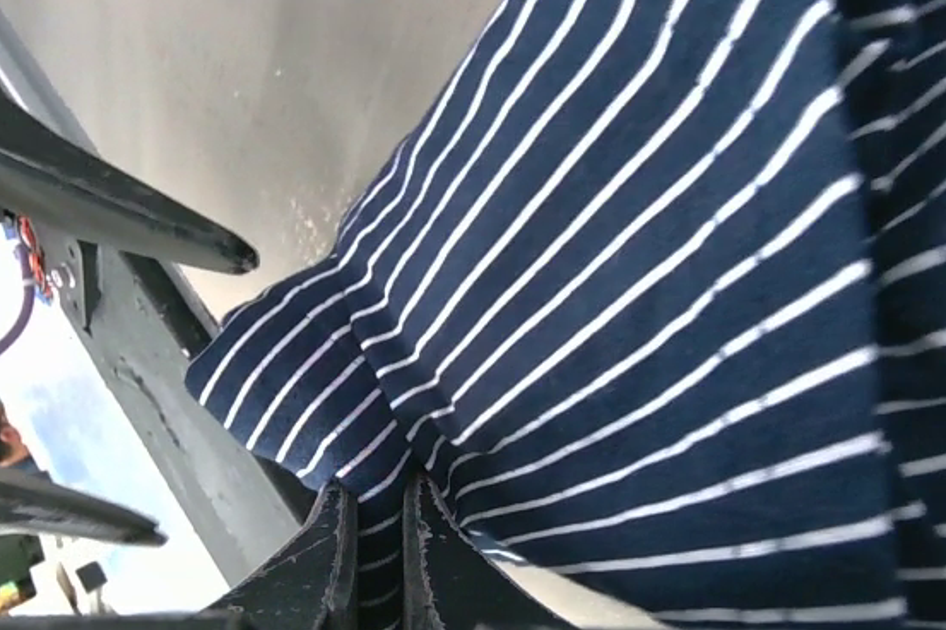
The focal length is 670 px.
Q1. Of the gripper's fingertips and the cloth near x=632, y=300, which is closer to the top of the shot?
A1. the cloth near x=632, y=300

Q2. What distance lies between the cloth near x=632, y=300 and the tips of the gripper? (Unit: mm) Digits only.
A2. 70

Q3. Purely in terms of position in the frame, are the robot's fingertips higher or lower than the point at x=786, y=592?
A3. higher

